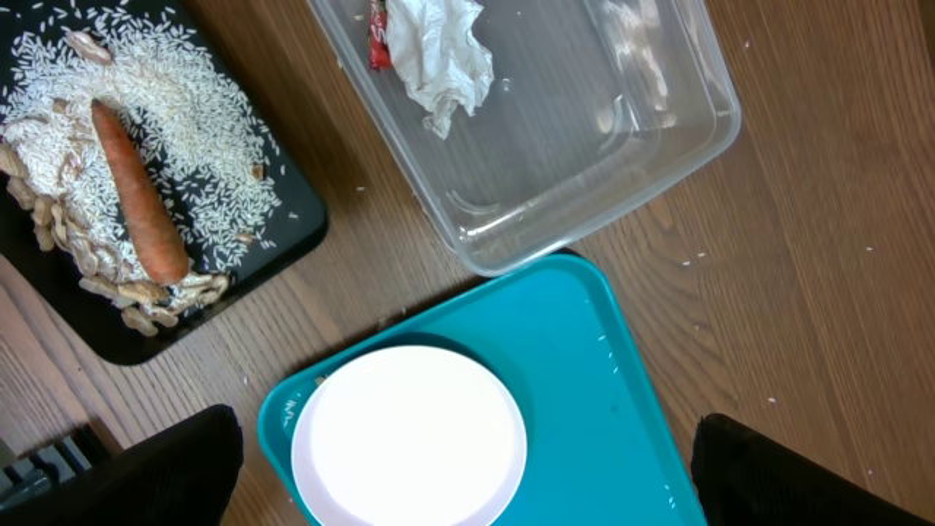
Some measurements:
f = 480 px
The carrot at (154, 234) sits 305mm from the gripper's fingertips.
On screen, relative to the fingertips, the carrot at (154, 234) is higher.
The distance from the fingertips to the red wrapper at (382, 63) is 289mm.
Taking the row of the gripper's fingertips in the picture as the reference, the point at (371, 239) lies above it.
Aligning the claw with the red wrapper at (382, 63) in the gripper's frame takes 60mm left and 54mm up.
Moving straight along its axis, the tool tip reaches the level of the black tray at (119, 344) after 205mm.
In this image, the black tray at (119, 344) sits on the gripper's left.
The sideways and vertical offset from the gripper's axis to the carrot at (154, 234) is 209mm left and 47mm down.
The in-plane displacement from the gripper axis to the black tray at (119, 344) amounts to 251mm left and 127mm down.
